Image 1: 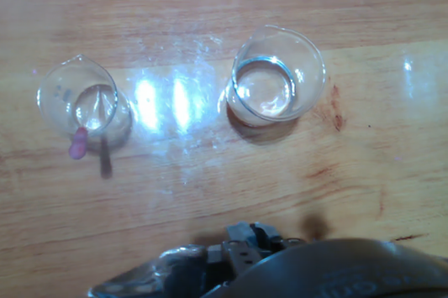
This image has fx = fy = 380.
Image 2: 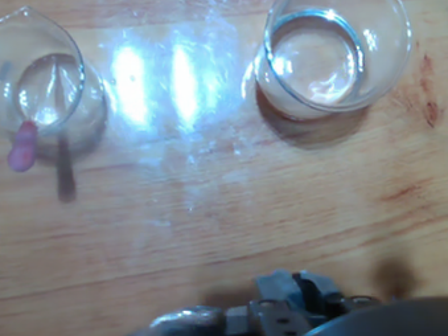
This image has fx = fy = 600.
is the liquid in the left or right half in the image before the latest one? left
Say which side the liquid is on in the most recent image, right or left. left
